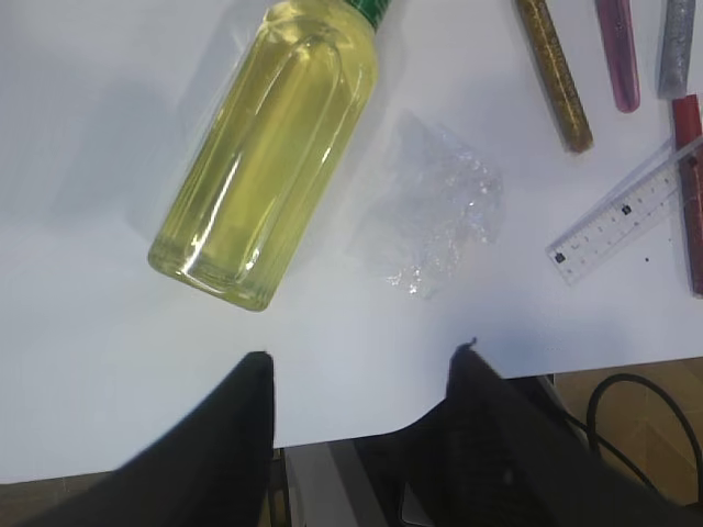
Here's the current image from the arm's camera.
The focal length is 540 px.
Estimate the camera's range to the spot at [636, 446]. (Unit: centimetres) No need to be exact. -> The spot at [636, 446] sits about 134 cm away.
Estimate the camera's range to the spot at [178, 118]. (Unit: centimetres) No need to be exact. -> The spot at [178, 118] sits about 28 cm away.
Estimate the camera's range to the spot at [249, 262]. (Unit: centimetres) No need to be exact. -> The spot at [249, 262] sits about 25 cm away.
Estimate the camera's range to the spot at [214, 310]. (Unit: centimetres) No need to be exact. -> The spot at [214, 310] sits about 30 cm away.
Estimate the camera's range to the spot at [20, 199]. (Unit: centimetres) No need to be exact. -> The spot at [20, 199] sits about 27 cm away.
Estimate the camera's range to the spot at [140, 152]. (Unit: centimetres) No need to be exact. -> The spot at [140, 152] sits about 28 cm away.
